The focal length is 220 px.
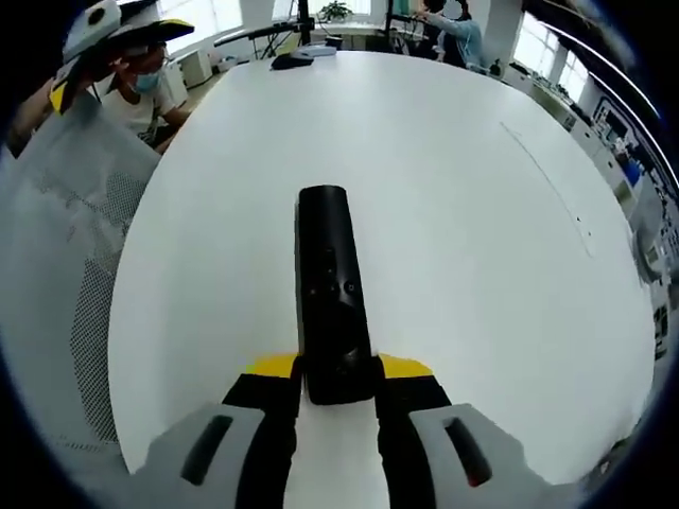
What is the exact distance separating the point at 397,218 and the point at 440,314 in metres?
0.082

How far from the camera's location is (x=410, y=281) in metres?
0.150

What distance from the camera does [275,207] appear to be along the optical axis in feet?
0.594

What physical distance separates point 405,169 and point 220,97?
41.5 centimetres

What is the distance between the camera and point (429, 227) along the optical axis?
17.0 cm

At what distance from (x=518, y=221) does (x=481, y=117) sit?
0.796 feet

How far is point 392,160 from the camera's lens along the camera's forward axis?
207 mm

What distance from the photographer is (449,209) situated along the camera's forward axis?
0.586 feet

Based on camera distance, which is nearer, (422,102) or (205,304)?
(205,304)

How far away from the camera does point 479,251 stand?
159 millimetres

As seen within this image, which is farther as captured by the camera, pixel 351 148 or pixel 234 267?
pixel 351 148

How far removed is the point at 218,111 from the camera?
0.289 meters

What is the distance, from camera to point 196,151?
0.234m

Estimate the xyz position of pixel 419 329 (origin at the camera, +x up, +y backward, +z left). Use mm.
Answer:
(-49, -134, -53)

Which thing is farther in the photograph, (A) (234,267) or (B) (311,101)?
(B) (311,101)

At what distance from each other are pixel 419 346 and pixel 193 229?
8.19 inches

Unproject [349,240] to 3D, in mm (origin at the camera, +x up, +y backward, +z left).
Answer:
(10, -147, -7)

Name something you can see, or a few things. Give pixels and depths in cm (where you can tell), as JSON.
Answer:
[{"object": "remote", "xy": [331, 308], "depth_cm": 12.6}, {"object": "mesh chair", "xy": [74, 277]}, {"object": "table", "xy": [457, 244], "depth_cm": 16.2}]
